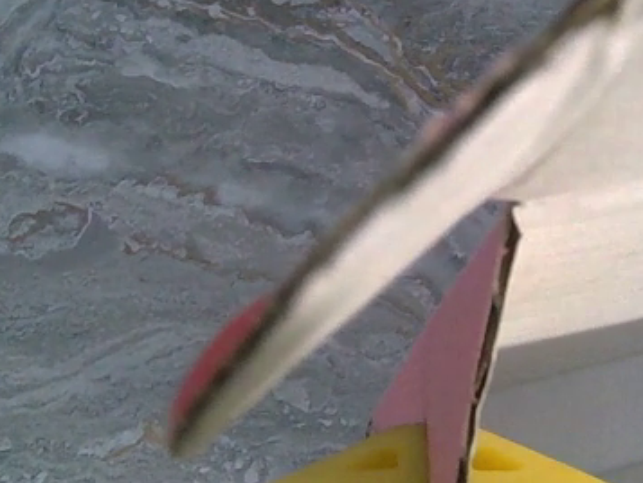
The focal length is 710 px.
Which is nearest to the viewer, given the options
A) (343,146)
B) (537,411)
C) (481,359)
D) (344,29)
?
(481,359)

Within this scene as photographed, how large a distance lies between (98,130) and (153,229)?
0.04 metres

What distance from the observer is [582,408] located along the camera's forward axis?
175 millimetres

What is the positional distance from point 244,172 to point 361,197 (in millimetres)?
36

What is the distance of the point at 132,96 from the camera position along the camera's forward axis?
0.762 feet

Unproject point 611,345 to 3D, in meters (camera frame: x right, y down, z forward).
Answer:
(0.077, 0.028, 0.180)

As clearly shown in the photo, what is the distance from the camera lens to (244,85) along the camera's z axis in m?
0.23

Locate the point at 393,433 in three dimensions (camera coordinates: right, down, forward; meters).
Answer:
(0.009, 0.024, 0.089)

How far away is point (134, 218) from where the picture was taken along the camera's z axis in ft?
0.69

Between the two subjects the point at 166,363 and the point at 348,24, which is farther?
the point at 348,24

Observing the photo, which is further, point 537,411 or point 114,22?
point 114,22

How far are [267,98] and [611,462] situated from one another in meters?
0.15

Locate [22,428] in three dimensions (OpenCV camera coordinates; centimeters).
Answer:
(-7.1, 4.5, 18.3)

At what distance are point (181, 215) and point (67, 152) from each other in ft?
0.14

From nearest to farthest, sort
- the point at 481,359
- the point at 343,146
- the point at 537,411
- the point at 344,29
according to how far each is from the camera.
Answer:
the point at 481,359
the point at 537,411
the point at 343,146
the point at 344,29

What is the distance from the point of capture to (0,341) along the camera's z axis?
194mm

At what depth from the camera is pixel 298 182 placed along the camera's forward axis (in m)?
0.21

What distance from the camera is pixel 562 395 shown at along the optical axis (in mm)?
176

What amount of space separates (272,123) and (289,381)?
0.08 meters

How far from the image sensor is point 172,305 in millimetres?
197

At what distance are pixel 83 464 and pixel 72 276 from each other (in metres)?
0.05

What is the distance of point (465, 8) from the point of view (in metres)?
0.25

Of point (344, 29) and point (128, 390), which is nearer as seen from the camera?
point (128, 390)
